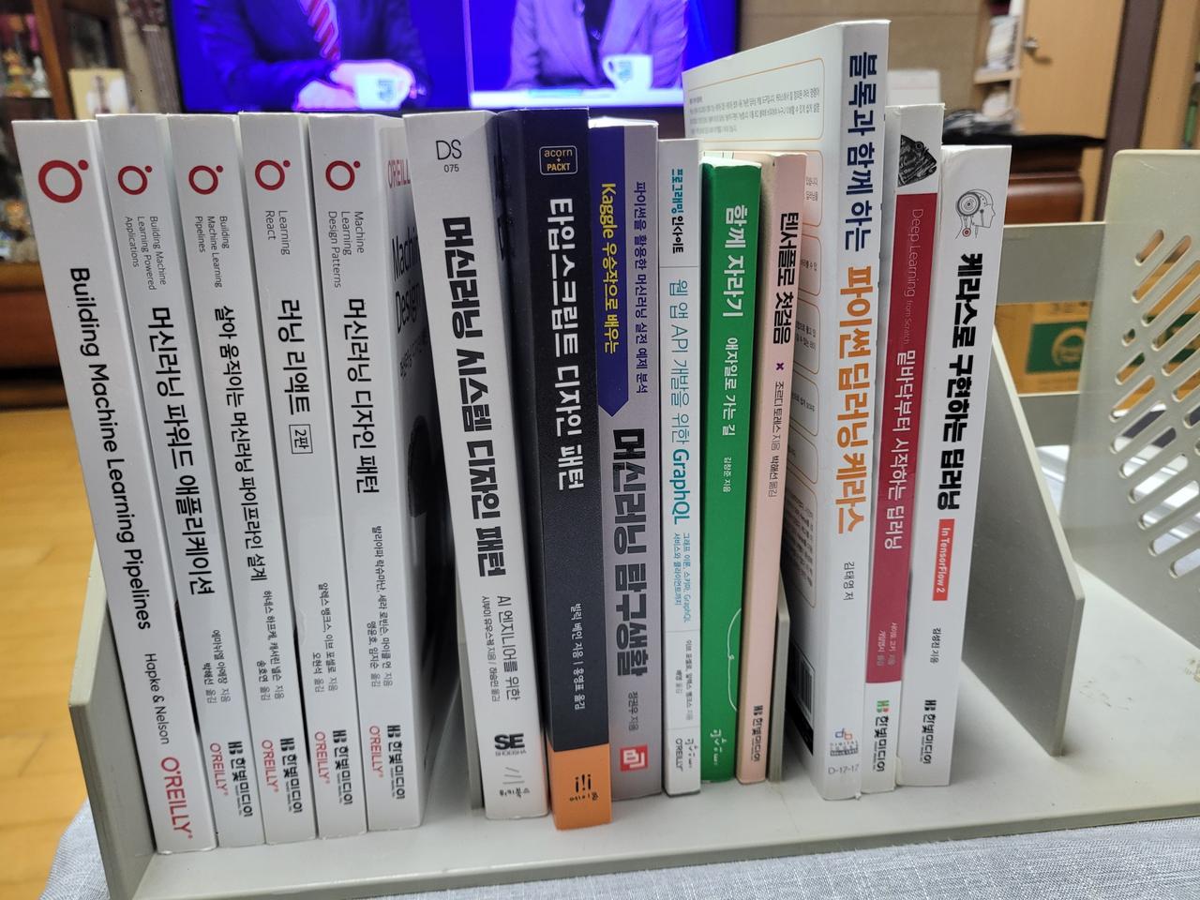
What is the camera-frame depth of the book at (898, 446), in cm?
37.5
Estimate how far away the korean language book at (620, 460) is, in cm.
37.3
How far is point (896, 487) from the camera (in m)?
0.368
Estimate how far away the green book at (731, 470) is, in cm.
37.0
